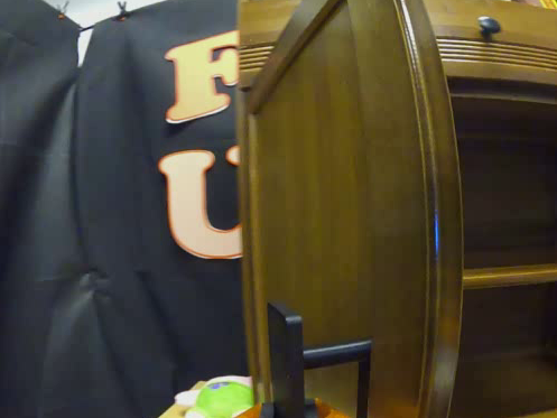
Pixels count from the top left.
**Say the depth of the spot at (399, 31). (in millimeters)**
125 mm.

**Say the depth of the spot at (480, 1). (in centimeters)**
32.8 cm.

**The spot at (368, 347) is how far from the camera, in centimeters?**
13.9 cm.

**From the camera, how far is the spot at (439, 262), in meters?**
0.117 m.

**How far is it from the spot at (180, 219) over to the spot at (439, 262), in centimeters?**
88.6 cm.

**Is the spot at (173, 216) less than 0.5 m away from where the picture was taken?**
Nope.

